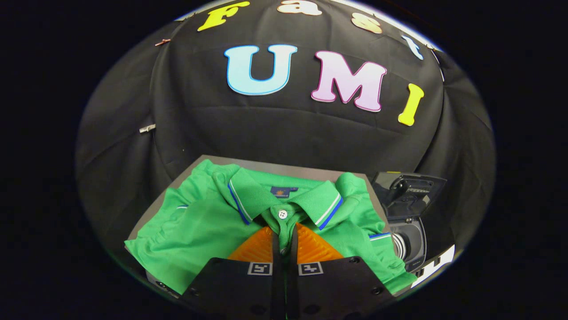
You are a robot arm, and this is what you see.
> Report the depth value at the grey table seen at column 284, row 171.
approx. 0.286 m
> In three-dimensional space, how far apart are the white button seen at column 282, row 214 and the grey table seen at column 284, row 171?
approx. 0.153 m
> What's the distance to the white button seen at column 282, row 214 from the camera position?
approx. 0.139 m
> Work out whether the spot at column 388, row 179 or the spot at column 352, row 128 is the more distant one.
the spot at column 352, row 128
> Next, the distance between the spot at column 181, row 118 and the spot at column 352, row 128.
approx. 0.924 m
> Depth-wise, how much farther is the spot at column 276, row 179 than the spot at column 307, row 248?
approx. 0.124 m
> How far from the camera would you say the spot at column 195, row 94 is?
approx. 0.531 m
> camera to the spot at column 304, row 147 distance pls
approx. 0.758 m
